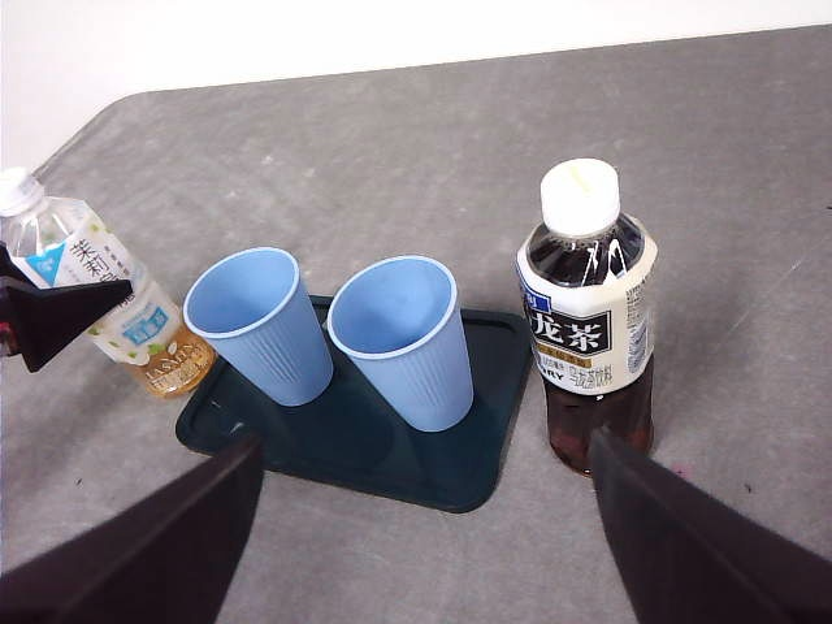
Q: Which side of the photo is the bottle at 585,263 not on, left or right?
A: left
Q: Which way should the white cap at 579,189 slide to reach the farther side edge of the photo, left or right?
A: left
